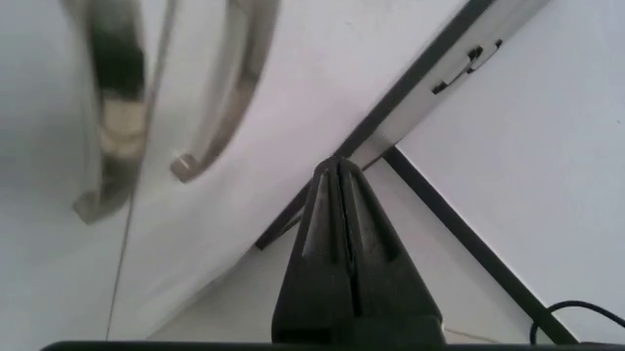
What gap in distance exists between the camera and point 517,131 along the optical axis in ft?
3.123

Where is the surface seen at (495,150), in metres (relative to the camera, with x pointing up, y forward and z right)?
(0.085, 1.008, 0.600)

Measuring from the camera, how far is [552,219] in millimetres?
985

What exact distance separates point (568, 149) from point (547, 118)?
10.7 centimetres

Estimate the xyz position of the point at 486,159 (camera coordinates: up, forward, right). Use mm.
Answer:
(58, 1027, 582)

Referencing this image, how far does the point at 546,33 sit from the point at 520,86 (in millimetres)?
144

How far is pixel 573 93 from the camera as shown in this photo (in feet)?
2.773

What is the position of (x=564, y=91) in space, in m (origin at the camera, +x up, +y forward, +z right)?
(0.237, 0.859, 0.709)

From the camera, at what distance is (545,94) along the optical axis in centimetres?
88.9

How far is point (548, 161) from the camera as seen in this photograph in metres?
0.931

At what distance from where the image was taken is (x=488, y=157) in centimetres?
102.3

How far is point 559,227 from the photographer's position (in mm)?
972

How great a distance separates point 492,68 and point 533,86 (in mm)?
123

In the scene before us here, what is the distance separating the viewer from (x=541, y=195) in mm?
978

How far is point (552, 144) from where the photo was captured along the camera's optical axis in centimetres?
91.0
